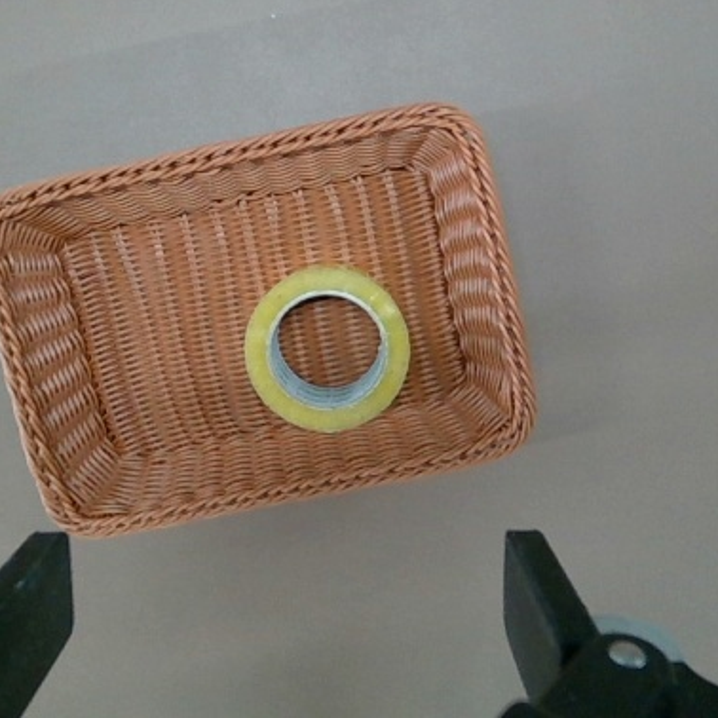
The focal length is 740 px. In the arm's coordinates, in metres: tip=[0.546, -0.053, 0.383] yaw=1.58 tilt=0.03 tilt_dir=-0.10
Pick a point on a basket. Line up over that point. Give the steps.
Basket: at (27, 358)
Where the gripper would land: (324, 293)
Offset right in the picture ≈ -0.199 m
Offset up in the picture ≈ -0.032 m
Picture right, in the arm's axes = (cos(yaw), sin(yaw)) = (cos(1.58), sin(1.58)) = (-0.009, 1.000)
Picture up, in the arm's axes = (-sin(yaw), cos(yaw)) = (-1.000, -0.009)
Move = offset right × picture right + offset up × picture up = -0.199 × (-0.009, 1.000) + (-0.032) × (-1.000, -0.009) = (0.034, -0.199) m
New position = tip + move = (0.546, -0.053) + (0.034, -0.199) = (0.580, -0.252) m
Distance to move = √(0.034² + (-0.199)²) = 0.202 m
Lined up before the move (within 0.02 m)? 0.202 ≥ 0.02, so no
